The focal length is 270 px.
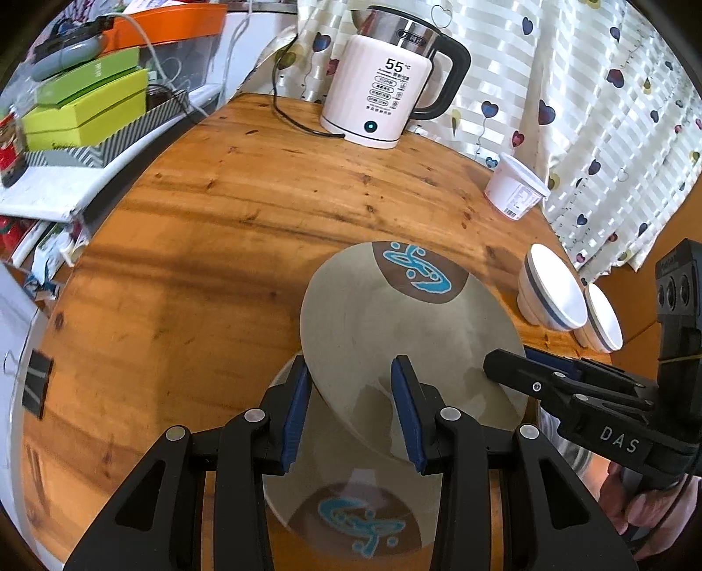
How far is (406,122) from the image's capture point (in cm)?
38.6

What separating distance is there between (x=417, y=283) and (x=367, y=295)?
4.0 cm

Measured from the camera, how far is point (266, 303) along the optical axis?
189 millimetres

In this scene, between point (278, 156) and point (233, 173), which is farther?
point (278, 156)

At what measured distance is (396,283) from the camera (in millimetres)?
167

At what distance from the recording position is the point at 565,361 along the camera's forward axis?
0.13 m

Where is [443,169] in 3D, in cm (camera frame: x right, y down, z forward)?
(17.3, -22.8, 43.5)

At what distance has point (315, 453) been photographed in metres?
0.12

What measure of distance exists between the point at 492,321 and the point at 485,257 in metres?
0.17

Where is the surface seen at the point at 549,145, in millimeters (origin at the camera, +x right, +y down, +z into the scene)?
(479, -356, 436)

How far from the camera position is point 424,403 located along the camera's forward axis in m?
0.08

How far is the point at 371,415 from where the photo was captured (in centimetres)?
11.0

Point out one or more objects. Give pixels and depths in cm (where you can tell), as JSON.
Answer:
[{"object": "white electric kettle", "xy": [383, 92], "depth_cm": 31.1}, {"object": "round wooden counter", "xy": [211, 246], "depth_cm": 20.0}, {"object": "heart-print curtain", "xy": [614, 114]}]

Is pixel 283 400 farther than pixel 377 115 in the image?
No

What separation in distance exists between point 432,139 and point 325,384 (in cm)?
60.5

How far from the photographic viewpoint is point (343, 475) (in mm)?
120

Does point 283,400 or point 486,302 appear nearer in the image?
point 283,400

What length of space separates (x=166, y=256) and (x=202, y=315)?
2.60 inches
